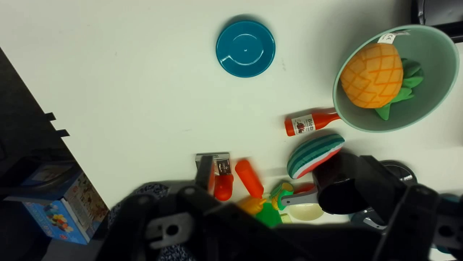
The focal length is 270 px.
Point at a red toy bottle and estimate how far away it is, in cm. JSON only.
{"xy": [311, 123], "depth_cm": 49.3}
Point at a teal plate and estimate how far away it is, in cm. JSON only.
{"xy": [245, 49], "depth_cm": 44.8}
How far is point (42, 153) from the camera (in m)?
1.157
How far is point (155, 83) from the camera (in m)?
0.502
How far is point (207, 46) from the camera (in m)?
0.455
